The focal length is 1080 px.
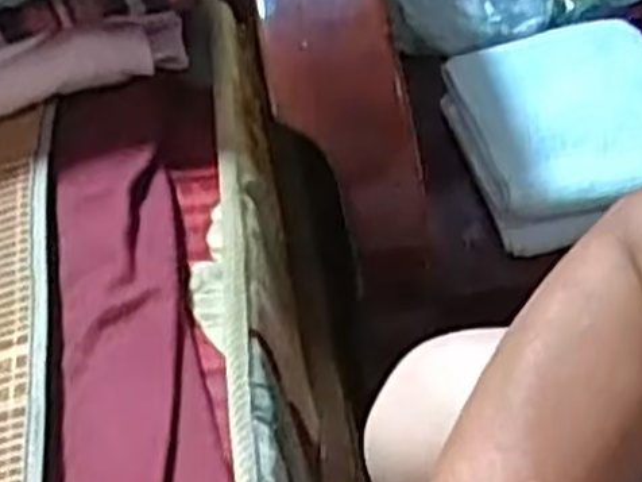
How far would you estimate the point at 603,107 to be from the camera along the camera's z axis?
73.5 cm

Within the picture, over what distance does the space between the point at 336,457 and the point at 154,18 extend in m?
0.302

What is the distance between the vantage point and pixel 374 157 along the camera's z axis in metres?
0.586

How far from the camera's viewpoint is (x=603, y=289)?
0.426 m

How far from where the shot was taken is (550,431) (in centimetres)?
39.5

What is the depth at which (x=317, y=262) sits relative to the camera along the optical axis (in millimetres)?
819

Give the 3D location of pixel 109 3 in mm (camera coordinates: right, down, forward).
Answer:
(-128, -145, 687)

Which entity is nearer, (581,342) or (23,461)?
(581,342)

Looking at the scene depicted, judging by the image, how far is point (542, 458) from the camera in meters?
0.388

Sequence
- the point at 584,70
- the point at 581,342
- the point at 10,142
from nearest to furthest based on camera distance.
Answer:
the point at 581,342, the point at 10,142, the point at 584,70

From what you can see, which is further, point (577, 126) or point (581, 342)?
point (577, 126)

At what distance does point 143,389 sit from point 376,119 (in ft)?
0.608

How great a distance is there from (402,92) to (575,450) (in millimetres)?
267

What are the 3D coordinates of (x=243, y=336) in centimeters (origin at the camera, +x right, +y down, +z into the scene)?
(-4.2, 5.2, 59.1)

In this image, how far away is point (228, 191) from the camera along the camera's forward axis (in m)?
0.654

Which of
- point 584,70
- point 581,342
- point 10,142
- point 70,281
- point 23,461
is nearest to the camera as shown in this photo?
point 581,342

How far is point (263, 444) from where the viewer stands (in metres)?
0.546

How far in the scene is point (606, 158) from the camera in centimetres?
71.8

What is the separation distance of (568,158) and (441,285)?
12.1cm

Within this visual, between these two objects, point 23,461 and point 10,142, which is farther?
point 10,142

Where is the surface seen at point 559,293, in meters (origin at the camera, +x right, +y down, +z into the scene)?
(0.098, 0.021, 0.435)

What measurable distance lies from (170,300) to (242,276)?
0.170 feet

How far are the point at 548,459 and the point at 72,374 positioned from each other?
282 millimetres
